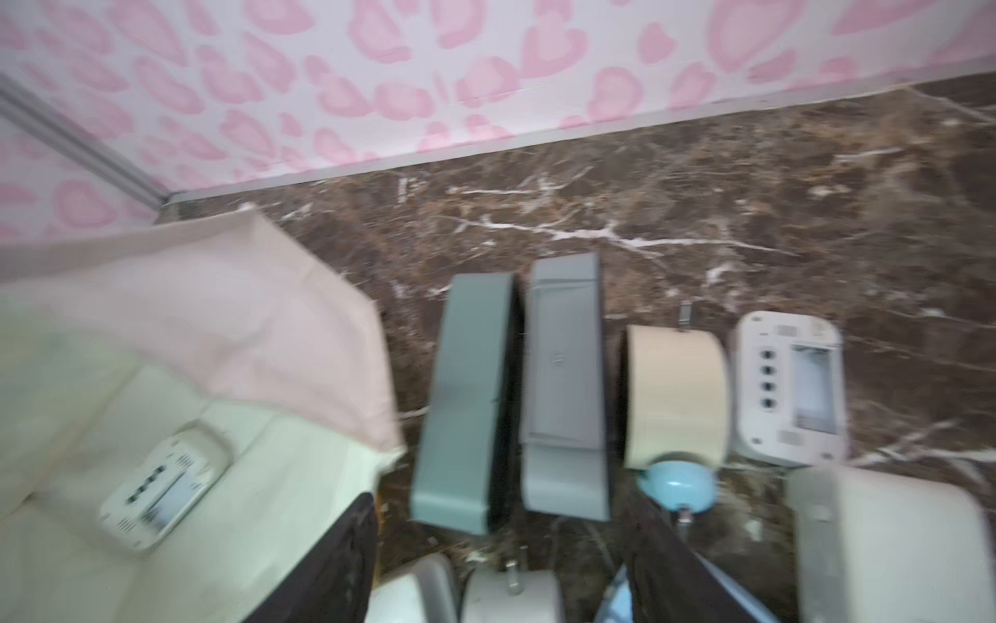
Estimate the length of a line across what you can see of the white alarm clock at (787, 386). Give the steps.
Physical span ~ 9.2 cm
Endpoints: (786, 314), (790, 466)
Span in pixels = sqrt((790 - 786)**2 + (466 - 314)**2) = 152 px
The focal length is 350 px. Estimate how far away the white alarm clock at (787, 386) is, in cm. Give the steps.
Distance from the camera = focal length * physical span / span in pixels = 350 * 9.2 / 152 = 21.2 cm
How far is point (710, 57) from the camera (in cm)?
34.4
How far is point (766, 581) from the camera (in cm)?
21.1
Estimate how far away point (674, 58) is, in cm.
34.9
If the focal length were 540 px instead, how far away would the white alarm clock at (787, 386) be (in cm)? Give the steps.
Distance from the camera = focal length * physical span / span in pixels = 540 * 9.2 / 152 = 32.7 cm
